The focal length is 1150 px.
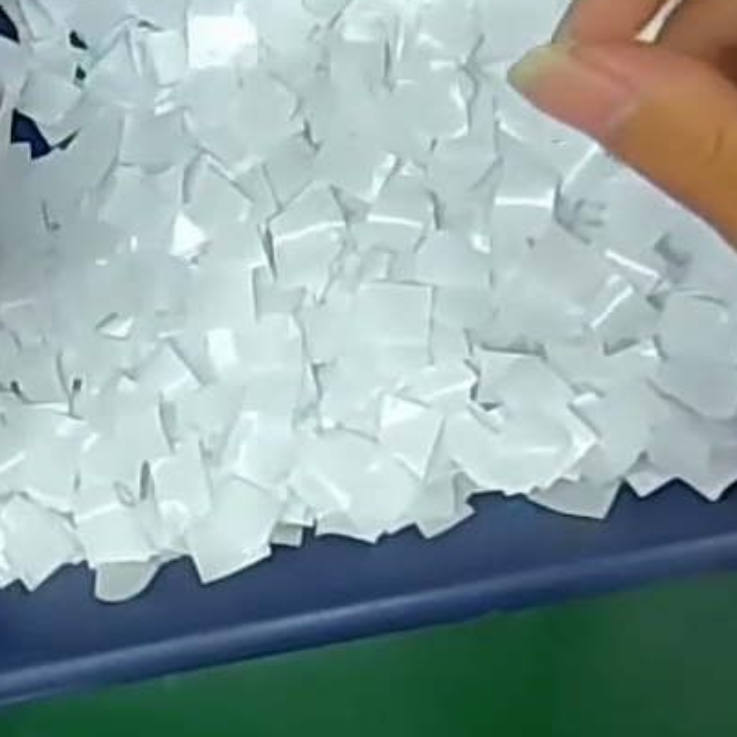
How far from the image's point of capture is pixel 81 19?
0.326m

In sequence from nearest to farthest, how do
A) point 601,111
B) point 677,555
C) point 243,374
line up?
point 601,111, point 677,555, point 243,374

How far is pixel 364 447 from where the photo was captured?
314 millimetres

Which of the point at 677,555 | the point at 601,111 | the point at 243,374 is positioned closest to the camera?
the point at 601,111

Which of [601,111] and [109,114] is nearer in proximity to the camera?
[601,111]

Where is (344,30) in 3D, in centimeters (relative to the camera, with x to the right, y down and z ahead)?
(-0.6, -9.2, 30.8)

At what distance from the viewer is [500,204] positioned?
0.305 m

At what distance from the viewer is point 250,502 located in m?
0.317

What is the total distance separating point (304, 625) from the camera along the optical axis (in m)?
0.300

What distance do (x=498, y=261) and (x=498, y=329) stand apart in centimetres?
1.8

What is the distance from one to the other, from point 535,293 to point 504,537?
0.064 meters

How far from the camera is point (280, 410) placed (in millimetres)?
314

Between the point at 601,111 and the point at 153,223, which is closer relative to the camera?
the point at 601,111

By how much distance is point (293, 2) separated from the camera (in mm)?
314

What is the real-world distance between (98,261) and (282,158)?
2.39 inches

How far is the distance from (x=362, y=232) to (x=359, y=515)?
0.076 meters

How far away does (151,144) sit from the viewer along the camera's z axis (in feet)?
1.046

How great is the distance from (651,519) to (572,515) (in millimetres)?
19

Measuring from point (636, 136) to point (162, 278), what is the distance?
17.5 cm

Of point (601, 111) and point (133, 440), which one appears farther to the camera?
point (133, 440)

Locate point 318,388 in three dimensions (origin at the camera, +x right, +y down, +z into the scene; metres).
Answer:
(-0.014, 0.005, 0.315)

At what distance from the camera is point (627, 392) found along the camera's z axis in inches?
11.99

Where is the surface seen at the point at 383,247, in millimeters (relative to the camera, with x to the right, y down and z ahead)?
(4, -33, 311)
